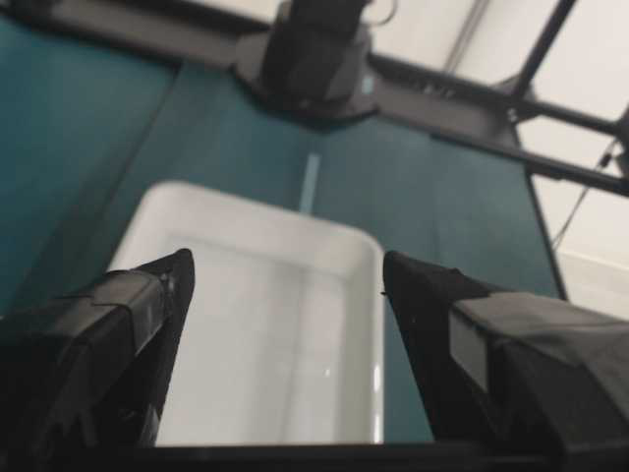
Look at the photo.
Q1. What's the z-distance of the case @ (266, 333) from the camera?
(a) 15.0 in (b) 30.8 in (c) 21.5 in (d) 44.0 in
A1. (c) 21.5 in

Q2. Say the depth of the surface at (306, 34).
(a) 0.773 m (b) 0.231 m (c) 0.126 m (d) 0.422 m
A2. (a) 0.773 m

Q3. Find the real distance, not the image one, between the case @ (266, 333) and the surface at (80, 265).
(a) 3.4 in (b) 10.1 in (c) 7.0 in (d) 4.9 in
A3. (c) 7.0 in

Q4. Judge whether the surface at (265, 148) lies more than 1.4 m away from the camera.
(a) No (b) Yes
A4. (a) No

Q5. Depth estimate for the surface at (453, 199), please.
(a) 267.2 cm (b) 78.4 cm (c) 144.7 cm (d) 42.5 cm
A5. (b) 78.4 cm

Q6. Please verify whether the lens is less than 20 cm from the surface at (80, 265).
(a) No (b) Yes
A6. (a) No

